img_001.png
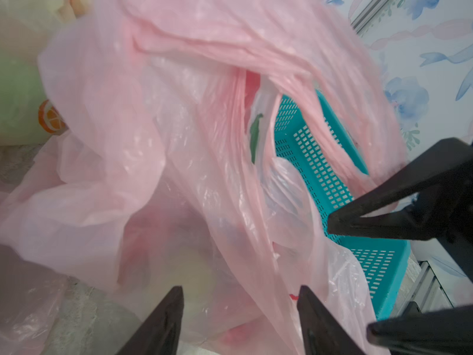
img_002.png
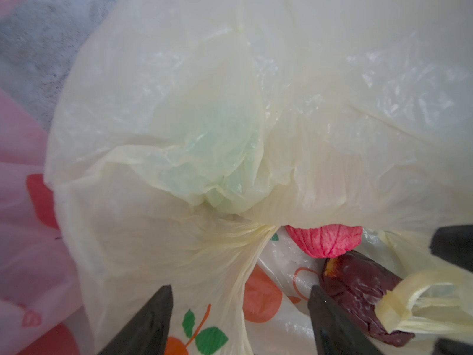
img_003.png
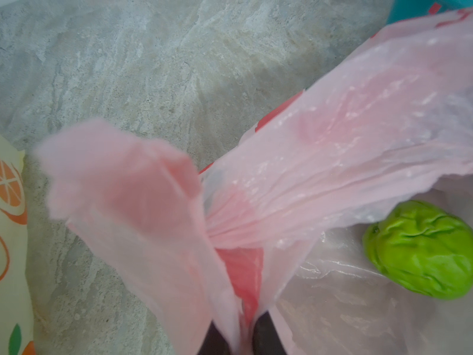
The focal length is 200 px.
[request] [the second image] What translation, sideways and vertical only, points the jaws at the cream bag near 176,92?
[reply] 2.6 centimeters left, then 8.2 centimeters up
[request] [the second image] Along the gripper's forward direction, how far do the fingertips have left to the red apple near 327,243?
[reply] 5.4 centimeters
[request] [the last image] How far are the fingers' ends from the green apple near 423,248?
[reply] 14.1 centimeters
